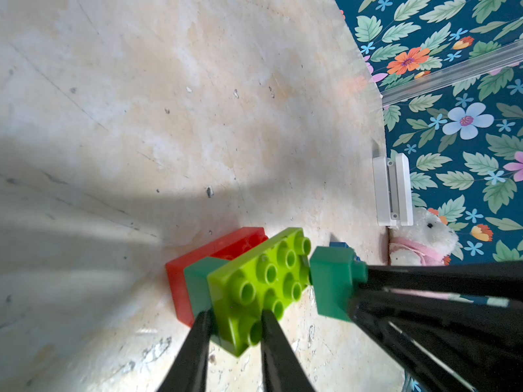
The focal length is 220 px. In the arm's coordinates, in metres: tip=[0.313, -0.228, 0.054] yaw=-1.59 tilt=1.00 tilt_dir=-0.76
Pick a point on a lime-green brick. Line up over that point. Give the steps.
Lime-green brick: pixel (261, 288)
Going straight down, the gripper lands at: (183, 303)
Gap right in the picture ≈ 0.003 m
Gap up in the picture ≈ 0.014 m
Picture right, in the arm's axes = (cos(yaw), sin(yaw)) = (cos(-1.59), sin(-1.59)) = (-0.019, -1.000)
Picture up, in the arm's axes = (-sin(yaw), cos(yaw)) = (1.000, -0.019)
Move = gap right * picture right + gap up * picture up = 0.003 * (-0.019, -1.000) + 0.014 * (1.000, -0.019) = (0.014, -0.003) m
Goal = tip + move = (0.313, -0.228) + (0.014, -0.003) = (0.327, -0.231) m
Distance to move = sqrt(0.014^2 + (-0.003)^2) = 0.014 m
Lined up before the move (within 0.02 m)? 0.014 < 0.02, so yes
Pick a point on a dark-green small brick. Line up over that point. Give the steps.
Dark-green small brick: pixel (198, 282)
Going straight down, the gripper lands at: (183, 303)
Gap right in the picture ≈ -0.015 m, after correcting for the viewing angle (in raw pixels, the point is right of the landing spot)
Gap up in the picture ≈ 0.017 m
Picture right, in the arm's axes = (cos(yaw), sin(yaw)) = (cos(-1.59), sin(-1.59)) = (-0.019, -1.000)
Picture up, in the arm's axes = (-sin(yaw), cos(yaw)) = (1.000, -0.019)
Move = gap right * picture right + gap up * picture up = -0.015 * (-0.019, -1.000) + 0.017 * (1.000, -0.019) = (0.017, 0.015) m
Goal = tip + move = (0.313, -0.228) + (0.017, 0.015) = (0.330, -0.213) m
Distance to move = sqrt(0.017^2 + 0.015^2) = 0.023 m
Lined up before the move (within 0.02 m)? 0.023 >= 0.02, so no
